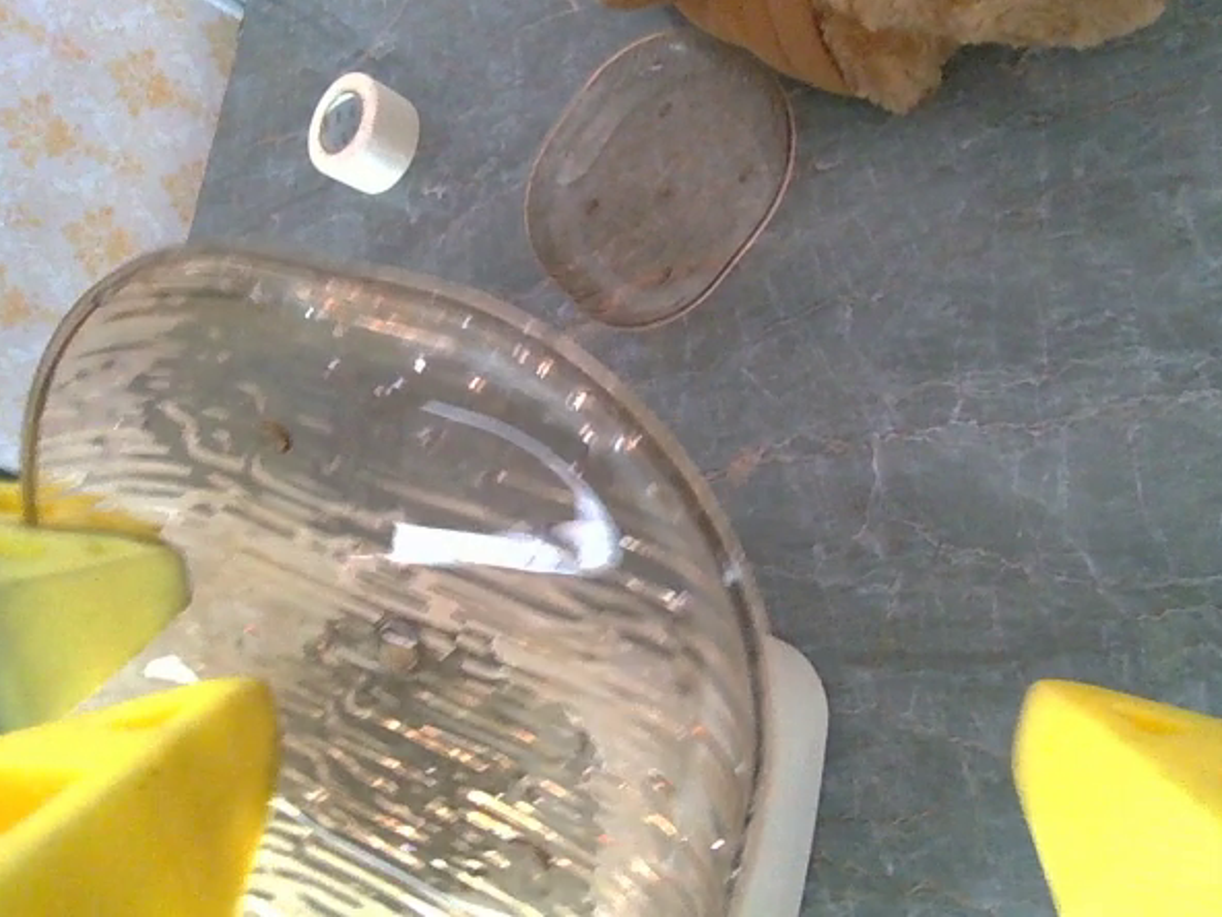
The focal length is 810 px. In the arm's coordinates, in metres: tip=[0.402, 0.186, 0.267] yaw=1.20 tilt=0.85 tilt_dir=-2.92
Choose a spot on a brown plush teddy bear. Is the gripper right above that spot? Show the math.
Brown plush teddy bear: pixel (857, 9)
Spot straight below the gripper: (1013, 631)
Error right in the picture ≈ -0.017 m
Error up in the picture ≈ 0.214 m
Picture right, in the arm's axes = (cos(yaw), sin(yaw)) = (cos(1.20), sin(1.20)) = (0.362, 0.932)
Picture up, in the arm's axes = (-sin(yaw), cos(yaw)) = (-0.932, 0.362)
Move = error right · picture right + error up · picture up = -0.017 · (0.362, 0.932) + 0.214 · (-0.932, 0.362) = (-0.206, 0.062) m
Target = tip + move = (0.402, 0.186) + (-0.206, 0.062) = (0.196, 0.248) m
Distance to move = √((-0.206)² + 0.062²) = 0.215 m
Lined up (within 0.02 m)? 0.215 ≥ 0.02, so no
